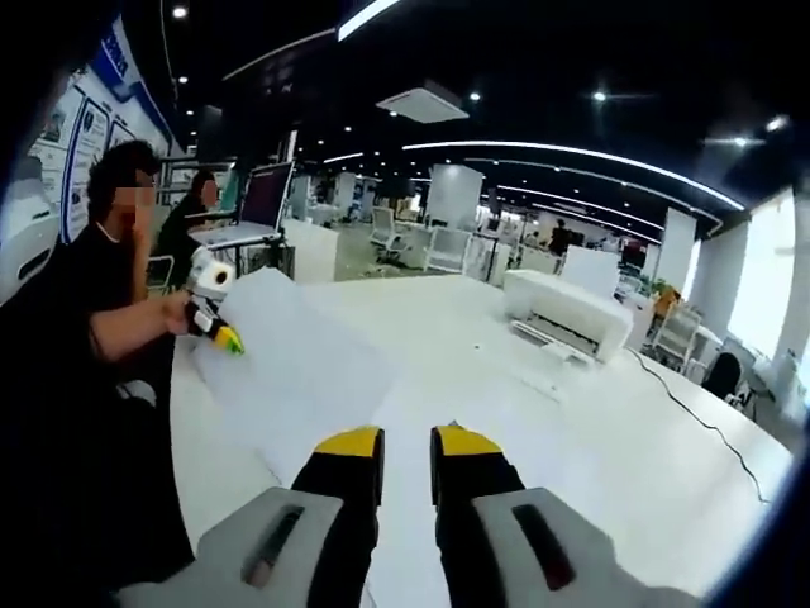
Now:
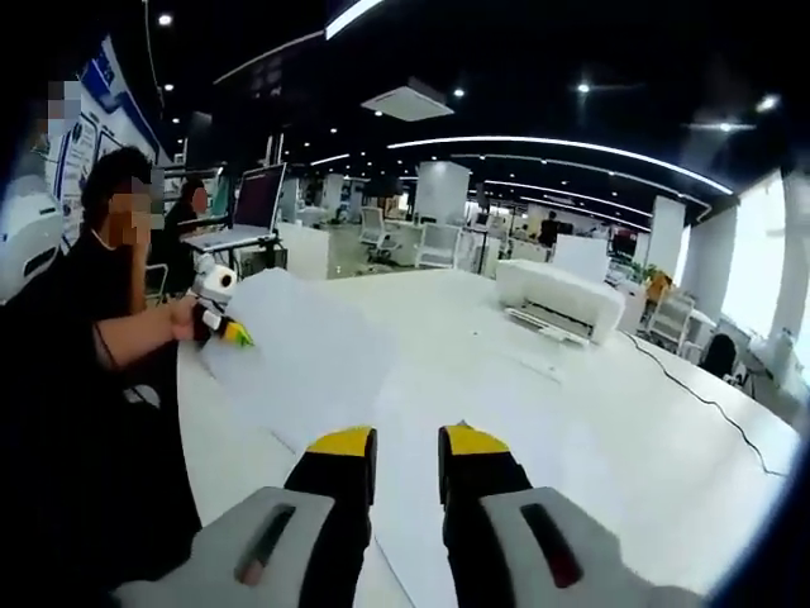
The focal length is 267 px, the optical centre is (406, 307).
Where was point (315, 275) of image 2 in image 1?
[320, 276]
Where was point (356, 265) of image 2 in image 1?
[364, 265]
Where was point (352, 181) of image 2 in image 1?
[365, 181]
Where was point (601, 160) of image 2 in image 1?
[614, 170]
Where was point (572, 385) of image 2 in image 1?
[573, 407]
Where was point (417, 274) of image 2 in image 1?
[423, 280]
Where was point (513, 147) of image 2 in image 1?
[526, 153]
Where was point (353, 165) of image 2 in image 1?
[367, 164]
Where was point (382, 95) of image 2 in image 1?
[398, 96]
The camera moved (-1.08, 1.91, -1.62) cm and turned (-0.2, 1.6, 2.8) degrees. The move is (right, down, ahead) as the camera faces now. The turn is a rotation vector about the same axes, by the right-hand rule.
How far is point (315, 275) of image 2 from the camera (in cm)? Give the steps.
In image 1: (320, 276)
Lens distortion: small
Without the rotation = (320, 276) rotated by (0.2, -1.6, -2.8) degrees = (310, 279)
Parallax in x = 310 - 315 = -5 px, too small to triangulate
Depth by eye ~ 225.2 cm
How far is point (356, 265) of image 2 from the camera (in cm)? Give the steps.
In image 1: (364, 265)
Lens distortion: small
Without the rotation = (364, 265) rotated by (0.2, -1.6, -2.8) degrees = (354, 266)
Parallax in x = 354 - 356 = -2 px, too small to triangulate
Depth by eye ~ 439.9 cm
